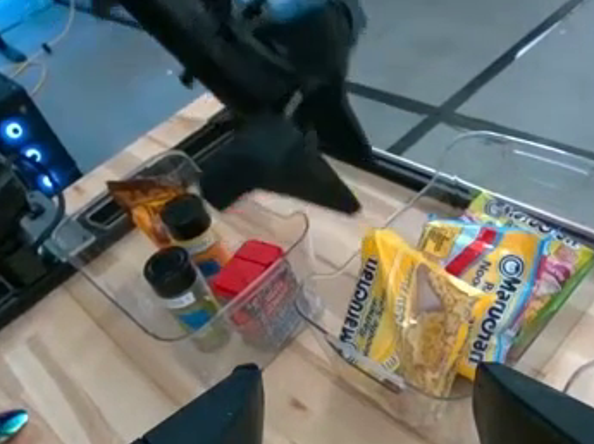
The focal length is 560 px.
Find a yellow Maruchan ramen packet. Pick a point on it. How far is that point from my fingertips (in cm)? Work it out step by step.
Where the fingertips would meet: at (382, 394), depth: about 10.9 cm
Yellow Maruchan ramen packet: at (417, 310), depth: about 41.6 cm
Ahead = object depth - fingertip depth = 41.6 - 10.9 = 30.7 cm
Right of the fingertips: about 5.6 cm
Down from the fingertips: about -1.0 cm
Total distance = sqrt(ahead^2 + right^2 + down^2) = sqrt(30.7^2 + 5.6^2 + (-1.0)^2) = 31.2 cm
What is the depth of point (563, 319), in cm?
48.6
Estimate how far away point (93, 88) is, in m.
3.106
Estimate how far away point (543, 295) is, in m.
0.462
